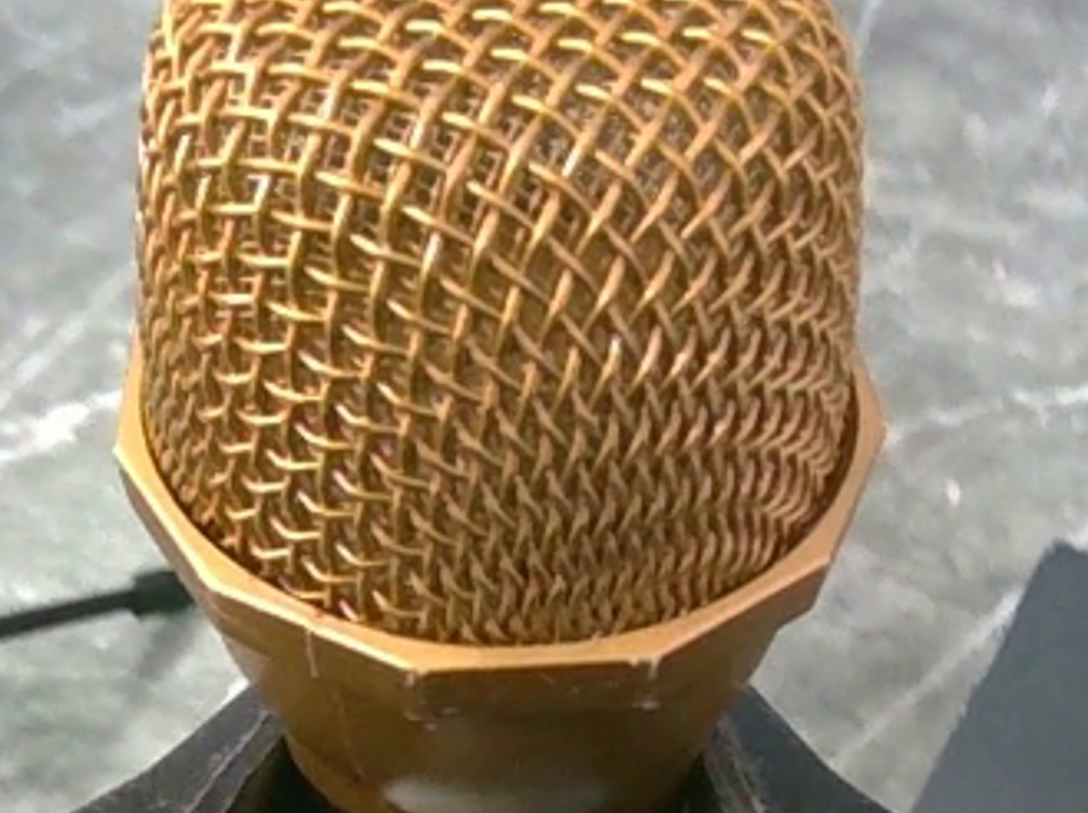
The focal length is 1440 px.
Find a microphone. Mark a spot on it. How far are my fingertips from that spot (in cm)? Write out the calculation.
Where the fingertips would meet: pixel (509, 692), depth ≈ 14.9 cm
Microphone: pixel (504, 404), depth ≈ 7.7 cm
Forward = object depth − fingertip depth = 7.7 − 14.9 = -7.2 cm
Right of the fingertips ≈ 0.2 cm
Down from the fingertips ≈ -2.4 cm
Total distance = √(forward² + right² + down²) = √((-7.2)² + 0.2² + (-2.4)²) = 7.6 cm
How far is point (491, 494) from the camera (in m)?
0.08
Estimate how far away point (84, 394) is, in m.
0.48
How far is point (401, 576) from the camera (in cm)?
8.1
